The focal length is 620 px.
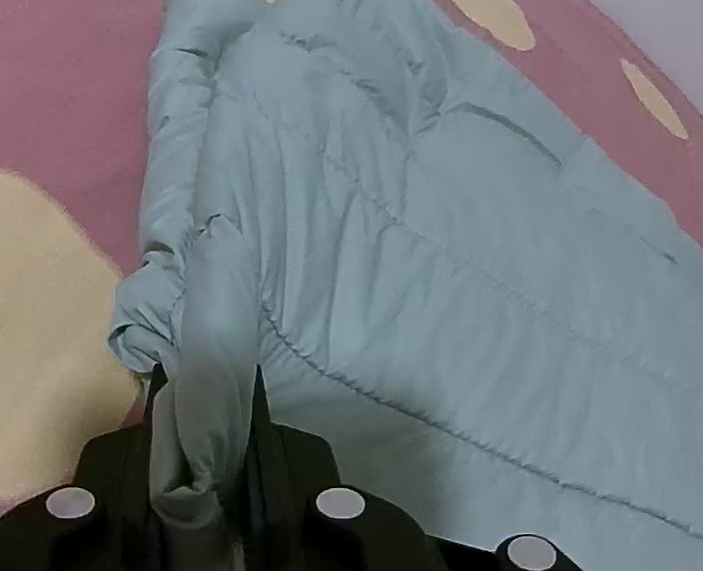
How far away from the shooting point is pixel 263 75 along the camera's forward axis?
0.20m

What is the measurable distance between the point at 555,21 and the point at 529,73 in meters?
0.18

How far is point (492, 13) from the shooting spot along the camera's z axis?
0.44 metres

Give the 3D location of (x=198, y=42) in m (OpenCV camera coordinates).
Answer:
(-0.051, -0.084, 0.197)

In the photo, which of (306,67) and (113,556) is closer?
(113,556)

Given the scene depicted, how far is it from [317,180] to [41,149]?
0.282 feet

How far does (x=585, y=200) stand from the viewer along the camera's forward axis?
0.30 metres

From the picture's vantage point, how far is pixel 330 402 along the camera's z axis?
0.529 ft

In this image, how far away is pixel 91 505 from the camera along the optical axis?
0.07 metres

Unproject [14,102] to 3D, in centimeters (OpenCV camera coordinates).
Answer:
(-10.4, -5.8, 16.7)

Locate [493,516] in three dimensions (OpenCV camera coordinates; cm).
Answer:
(4.6, 7.0, 17.7)

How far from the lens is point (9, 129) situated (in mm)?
162

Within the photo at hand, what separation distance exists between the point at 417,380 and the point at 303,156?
0.08 meters

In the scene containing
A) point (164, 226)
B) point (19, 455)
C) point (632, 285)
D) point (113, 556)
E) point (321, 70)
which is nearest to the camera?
point (113, 556)

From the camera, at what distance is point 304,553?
7.5 centimetres

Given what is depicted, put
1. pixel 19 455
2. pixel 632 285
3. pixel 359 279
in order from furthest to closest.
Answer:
pixel 632 285 → pixel 359 279 → pixel 19 455

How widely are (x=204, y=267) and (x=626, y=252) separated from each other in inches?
9.96

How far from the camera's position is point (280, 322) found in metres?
0.16

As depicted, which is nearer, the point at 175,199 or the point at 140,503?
the point at 140,503

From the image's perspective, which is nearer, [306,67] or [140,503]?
[140,503]

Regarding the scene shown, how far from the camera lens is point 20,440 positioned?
12.4 cm

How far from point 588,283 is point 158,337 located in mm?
203

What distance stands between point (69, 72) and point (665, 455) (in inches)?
11.59
